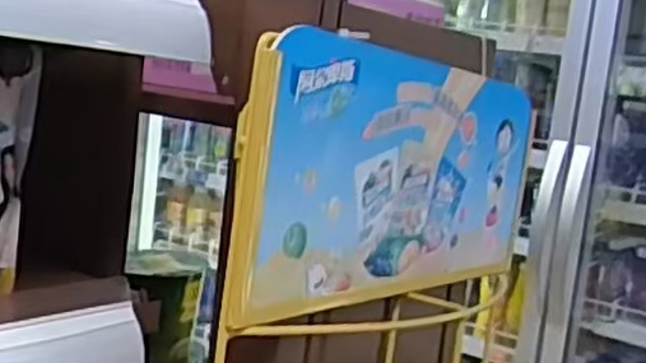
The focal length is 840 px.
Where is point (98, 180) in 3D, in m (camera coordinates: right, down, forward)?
(-0.142, -0.001, 0.541)

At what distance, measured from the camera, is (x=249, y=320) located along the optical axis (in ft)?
1.38

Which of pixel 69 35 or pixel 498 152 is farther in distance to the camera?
pixel 498 152

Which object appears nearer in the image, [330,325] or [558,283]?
[330,325]

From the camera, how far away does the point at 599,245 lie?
5.575 ft

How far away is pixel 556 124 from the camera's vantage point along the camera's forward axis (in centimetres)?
160.8

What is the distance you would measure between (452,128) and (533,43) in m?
1.26

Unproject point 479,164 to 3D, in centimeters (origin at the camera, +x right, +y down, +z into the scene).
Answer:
(11.6, -1.2, 61.4)

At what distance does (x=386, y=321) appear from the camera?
1.833ft

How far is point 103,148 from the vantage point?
21.28 inches

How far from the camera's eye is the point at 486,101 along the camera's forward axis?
0.61 metres

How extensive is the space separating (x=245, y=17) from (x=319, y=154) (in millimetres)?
91

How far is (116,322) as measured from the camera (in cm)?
45.9

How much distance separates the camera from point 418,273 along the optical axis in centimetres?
55.7

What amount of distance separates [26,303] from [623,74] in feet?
4.49

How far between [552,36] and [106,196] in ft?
4.42

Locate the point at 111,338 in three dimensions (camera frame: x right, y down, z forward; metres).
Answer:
(-0.112, 0.083, 0.453)

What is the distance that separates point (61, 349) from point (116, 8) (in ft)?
0.59

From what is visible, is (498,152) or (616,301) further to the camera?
(616,301)

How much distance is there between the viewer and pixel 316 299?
0.47 m

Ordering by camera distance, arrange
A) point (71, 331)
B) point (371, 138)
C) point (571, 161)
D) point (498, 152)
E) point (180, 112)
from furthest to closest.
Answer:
point (571, 161) → point (498, 152) → point (180, 112) → point (371, 138) → point (71, 331)

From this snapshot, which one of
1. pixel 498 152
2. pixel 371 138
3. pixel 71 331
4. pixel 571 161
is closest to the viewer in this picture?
pixel 71 331

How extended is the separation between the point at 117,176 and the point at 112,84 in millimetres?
60
